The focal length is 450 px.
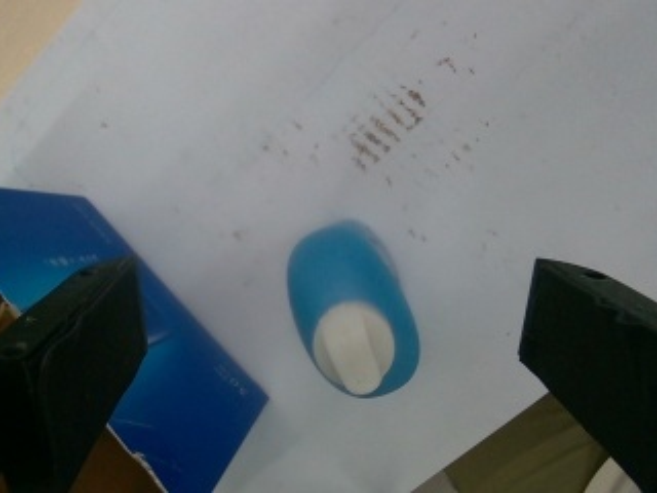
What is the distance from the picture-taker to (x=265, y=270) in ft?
1.228

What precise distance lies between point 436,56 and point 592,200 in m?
0.159

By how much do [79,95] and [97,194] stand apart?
0.090 m

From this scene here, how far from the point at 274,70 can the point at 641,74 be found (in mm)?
270

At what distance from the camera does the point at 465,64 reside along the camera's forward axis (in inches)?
13.75

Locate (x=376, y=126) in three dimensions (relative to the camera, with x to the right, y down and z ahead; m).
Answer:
(0.037, -0.095, 0.358)

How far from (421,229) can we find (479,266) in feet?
0.172

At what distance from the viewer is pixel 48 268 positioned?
0.270m

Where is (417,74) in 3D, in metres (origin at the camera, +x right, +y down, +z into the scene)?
(0.068, -0.133, 0.353)

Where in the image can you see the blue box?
(150,331)

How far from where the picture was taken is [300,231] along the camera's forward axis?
1.212ft

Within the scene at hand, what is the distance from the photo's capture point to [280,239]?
371mm

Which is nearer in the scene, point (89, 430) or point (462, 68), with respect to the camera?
point (89, 430)

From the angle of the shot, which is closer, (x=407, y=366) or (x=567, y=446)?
(x=407, y=366)

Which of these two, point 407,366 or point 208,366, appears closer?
point 407,366

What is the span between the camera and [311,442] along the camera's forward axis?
1.253ft

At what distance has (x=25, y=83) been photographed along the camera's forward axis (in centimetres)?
38.4

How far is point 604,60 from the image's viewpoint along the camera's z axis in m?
0.341
